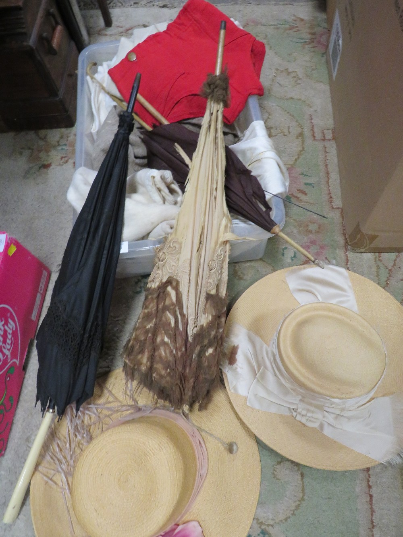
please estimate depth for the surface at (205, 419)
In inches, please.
I'd say 28.1 inches.
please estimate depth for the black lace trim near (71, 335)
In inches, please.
I'd say 26.8 inches.
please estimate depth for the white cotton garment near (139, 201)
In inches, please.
I'd say 30.8 inches.
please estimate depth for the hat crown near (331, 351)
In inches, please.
I'd say 22.1 inches.
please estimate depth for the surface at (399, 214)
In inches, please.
I'd say 31.3 inches.
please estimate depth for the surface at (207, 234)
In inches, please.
I'd say 27.1 inches.
